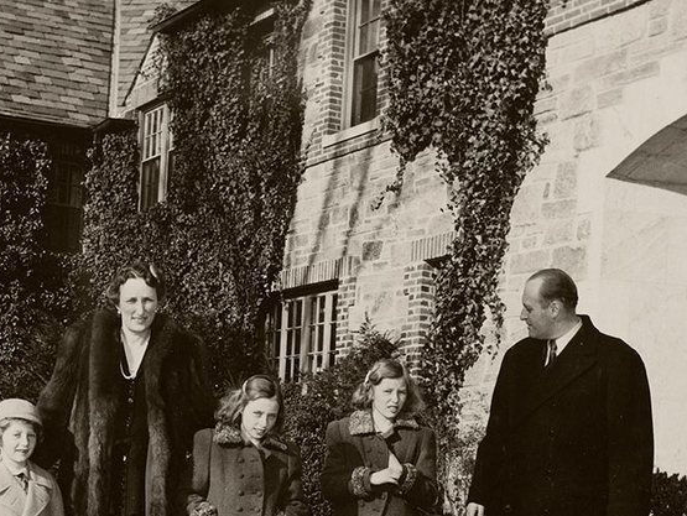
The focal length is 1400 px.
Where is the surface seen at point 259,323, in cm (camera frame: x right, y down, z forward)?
(-97, 75, 1601)

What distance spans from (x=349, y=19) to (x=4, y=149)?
7024 millimetres

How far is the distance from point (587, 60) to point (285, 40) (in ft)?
18.8

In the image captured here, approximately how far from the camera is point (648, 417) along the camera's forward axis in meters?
5.80

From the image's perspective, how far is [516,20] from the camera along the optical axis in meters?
11.9

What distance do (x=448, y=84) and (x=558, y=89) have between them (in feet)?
5.13

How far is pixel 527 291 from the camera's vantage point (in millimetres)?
6071

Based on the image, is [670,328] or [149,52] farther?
[149,52]

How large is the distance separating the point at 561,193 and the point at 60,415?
621 centimetres

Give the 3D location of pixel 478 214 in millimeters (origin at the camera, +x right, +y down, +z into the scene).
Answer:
(1160, -371, 12120)

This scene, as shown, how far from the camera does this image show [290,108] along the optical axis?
51.6ft

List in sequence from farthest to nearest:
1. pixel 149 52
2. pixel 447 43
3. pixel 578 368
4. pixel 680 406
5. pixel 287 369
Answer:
1. pixel 149 52
2. pixel 287 369
3. pixel 447 43
4. pixel 680 406
5. pixel 578 368

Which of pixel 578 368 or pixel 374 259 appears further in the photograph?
pixel 374 259

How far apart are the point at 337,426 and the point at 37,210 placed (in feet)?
47.6

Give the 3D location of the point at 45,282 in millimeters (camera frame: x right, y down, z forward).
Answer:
(-4304, 355, 20040)

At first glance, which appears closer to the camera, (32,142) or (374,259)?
(374,259)

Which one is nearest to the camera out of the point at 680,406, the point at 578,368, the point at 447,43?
the point at 578,368

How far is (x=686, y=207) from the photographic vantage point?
10968 millimetres

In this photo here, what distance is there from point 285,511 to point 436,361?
22.1ft

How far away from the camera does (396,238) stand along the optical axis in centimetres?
1348

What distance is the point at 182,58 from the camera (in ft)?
59.4

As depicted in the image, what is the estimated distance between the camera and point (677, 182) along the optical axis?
1095cm

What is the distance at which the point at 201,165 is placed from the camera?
17338mm
